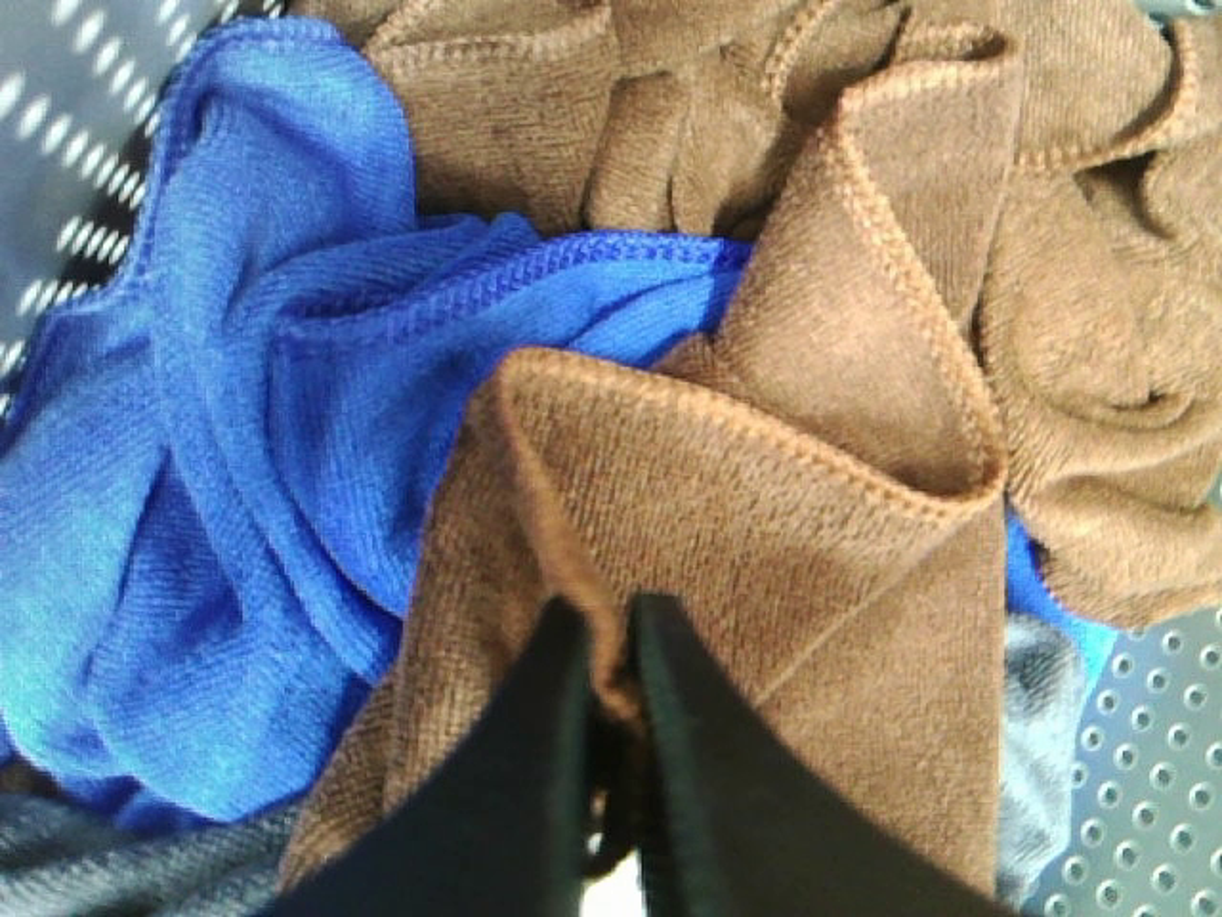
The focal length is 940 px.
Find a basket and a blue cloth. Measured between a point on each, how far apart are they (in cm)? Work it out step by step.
Basket: at (1146, 744), depth: about 22.9 cm
Blue cloth: at (251, 421), depth: about 13.1 cm
Offset across the image: about 19.6 cm
Depth offset = 22.9 - 13.1 = 9.8 cm
Straight-line distance = sqrt(offset across the image^2 + depth offset^2) = sqrt(19.6^2 + 9.8^2) = 21.9 cm
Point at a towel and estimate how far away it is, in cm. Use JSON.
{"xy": [766, 553], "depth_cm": 15.5}
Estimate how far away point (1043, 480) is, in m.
0.190
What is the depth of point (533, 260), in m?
0.156
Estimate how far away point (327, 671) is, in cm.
14.7
